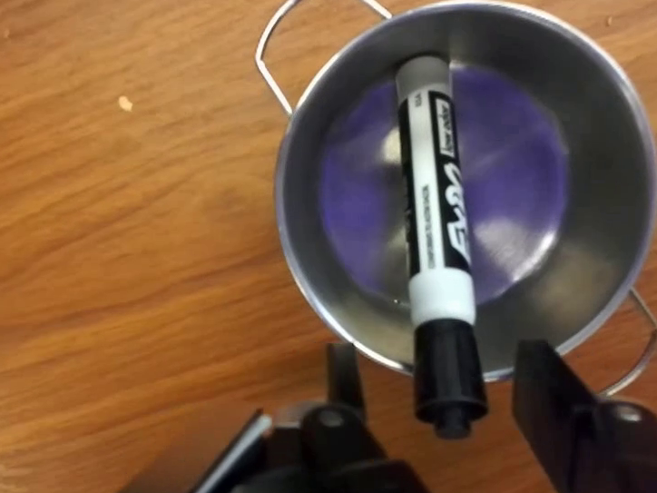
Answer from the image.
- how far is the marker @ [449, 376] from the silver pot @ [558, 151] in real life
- It comes to 97 mm.
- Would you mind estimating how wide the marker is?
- Around 16 mm, I'd say.
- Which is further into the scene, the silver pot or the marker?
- The silver pot is more distant.
